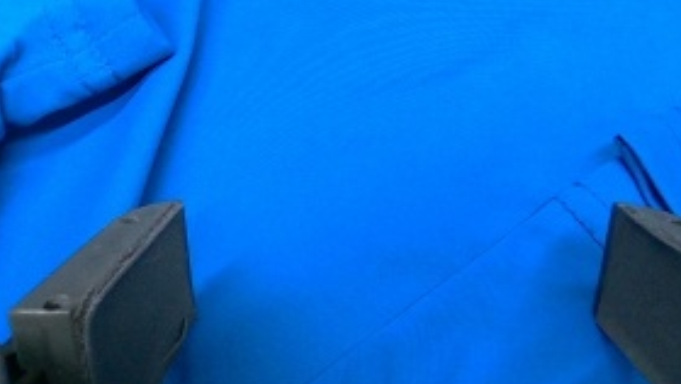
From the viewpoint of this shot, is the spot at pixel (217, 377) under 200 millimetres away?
Yes
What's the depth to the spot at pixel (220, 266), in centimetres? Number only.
13
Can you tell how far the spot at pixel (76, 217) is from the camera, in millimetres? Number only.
138
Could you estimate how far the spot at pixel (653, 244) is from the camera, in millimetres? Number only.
84
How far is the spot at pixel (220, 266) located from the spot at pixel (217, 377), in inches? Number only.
1
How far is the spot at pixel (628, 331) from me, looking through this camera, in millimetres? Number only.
91
